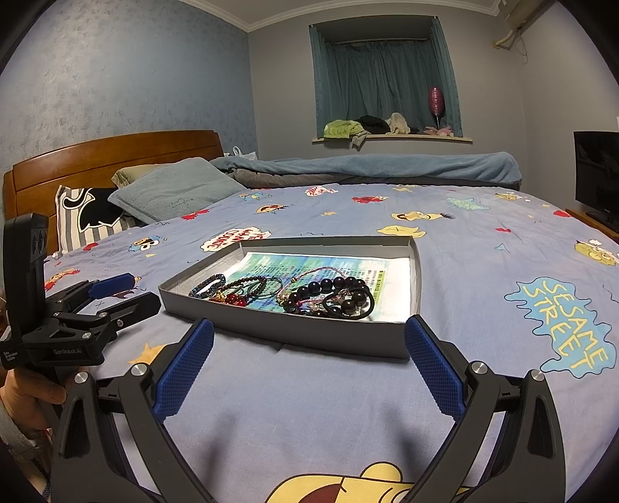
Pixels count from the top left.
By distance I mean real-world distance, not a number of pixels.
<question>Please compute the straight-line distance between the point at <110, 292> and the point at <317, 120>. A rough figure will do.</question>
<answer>About 8 feet.</answer>
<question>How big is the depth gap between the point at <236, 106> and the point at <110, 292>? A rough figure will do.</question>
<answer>About 6 feet.</answer>
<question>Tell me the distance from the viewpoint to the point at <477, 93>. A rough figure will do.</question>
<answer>About 5 feet.</answer>
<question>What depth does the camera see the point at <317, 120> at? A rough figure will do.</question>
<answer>About 7 feet.</answer>
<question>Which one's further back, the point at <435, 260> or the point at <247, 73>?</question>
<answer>The point at <247, 73>.</answer>
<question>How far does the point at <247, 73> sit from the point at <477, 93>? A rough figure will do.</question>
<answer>About 8 feet.</answer>
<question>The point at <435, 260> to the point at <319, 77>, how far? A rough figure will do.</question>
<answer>About 8 feet.</answer>
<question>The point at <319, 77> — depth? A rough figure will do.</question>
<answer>About 6 feet.</answer>
